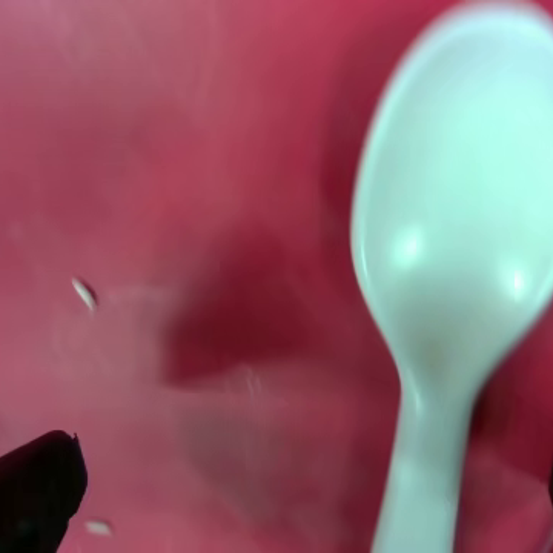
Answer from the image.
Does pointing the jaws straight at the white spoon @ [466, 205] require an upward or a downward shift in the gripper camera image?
up
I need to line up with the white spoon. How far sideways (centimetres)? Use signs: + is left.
-2.3
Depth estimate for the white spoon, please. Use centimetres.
7.4
